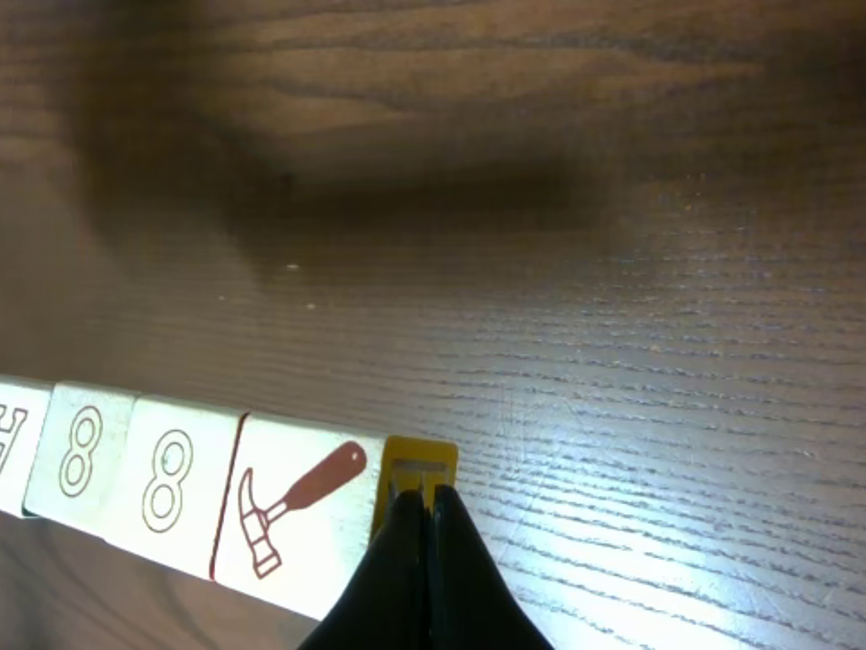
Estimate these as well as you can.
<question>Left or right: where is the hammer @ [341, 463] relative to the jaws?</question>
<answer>left</answer>
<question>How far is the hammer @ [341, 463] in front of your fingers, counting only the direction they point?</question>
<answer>approx. 8 mm</answer>
